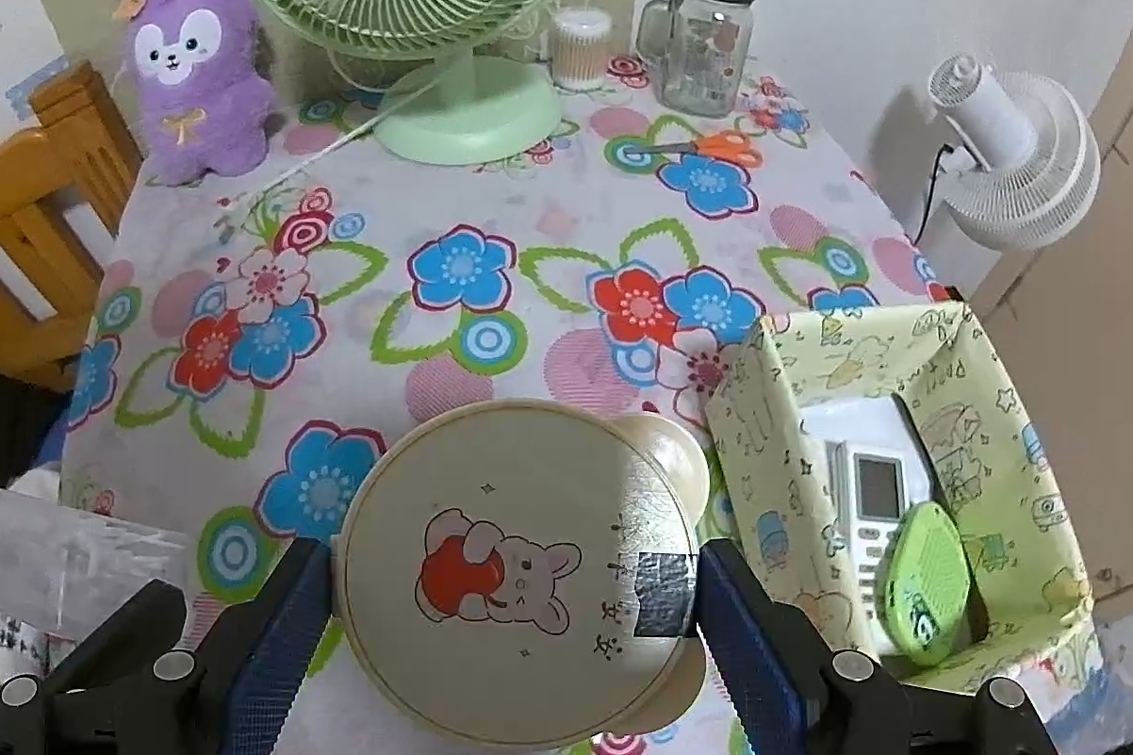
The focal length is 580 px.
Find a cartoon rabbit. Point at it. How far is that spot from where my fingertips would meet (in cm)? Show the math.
Where the fingertips would meet: pixel (518, 557), depth: about 12.9 cm
Cartoon rabbit: pixel (510, 582), depth: about 11.0 cm
Forward = object depth - fingertip depth = 11.0 - 12.9 = -1.9 cm
Right of the fingertips: about -0.2 cm
Down from the fingertips: about 0.0 cm
Total distance = sqrt(forward^2 + right^2 + down^2) = sqrt((-1.9)^2 + (-0.2)^2 + 0.0^2) = 1.9 cm
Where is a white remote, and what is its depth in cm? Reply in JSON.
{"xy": [873, 498], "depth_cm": 27.6}
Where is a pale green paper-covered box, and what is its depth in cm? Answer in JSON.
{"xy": [981, 375], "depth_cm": 24.6}
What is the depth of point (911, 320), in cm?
25.8
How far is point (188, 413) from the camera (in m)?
0.351
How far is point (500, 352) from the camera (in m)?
0.366
